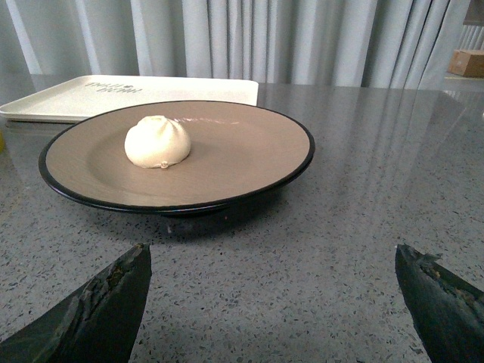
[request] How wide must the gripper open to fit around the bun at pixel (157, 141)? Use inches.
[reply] 2 in.
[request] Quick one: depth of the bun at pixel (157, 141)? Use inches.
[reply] 10 in.
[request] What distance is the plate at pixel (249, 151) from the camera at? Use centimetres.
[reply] 29 cm.
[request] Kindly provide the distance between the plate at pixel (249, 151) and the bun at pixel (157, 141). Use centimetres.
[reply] 9 cm.
